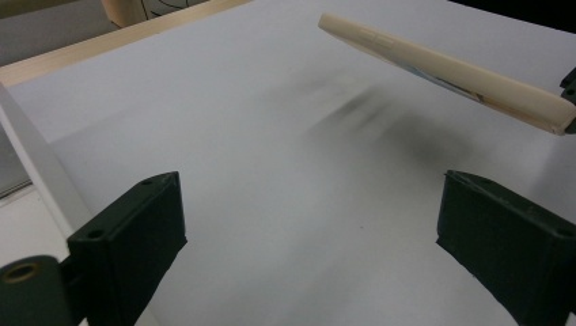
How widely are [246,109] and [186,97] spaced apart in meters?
0.065

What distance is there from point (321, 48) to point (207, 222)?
272 mm

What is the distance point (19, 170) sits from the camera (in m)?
0.216

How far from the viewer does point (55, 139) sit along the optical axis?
0.830ft

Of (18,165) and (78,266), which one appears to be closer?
(78,266)

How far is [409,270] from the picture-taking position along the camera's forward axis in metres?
0.187

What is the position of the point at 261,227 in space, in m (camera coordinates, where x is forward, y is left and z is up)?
(0.204, 0.018, -0.044)

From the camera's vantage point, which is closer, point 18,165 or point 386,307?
point 386,307

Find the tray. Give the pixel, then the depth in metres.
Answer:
[442,68], 0.172 metres

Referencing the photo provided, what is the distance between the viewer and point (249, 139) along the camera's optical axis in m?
0.262

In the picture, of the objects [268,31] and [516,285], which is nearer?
[516,285]

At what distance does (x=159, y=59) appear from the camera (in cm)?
34.7

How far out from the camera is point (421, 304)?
0.569 feet

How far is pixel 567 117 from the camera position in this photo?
14.3 centimetres

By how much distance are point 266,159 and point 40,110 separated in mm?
226

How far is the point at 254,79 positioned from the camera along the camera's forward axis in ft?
1.066

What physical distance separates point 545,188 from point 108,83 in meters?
0.419

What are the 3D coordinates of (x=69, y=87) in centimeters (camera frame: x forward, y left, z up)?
(30.5, 22.7, 7.9)
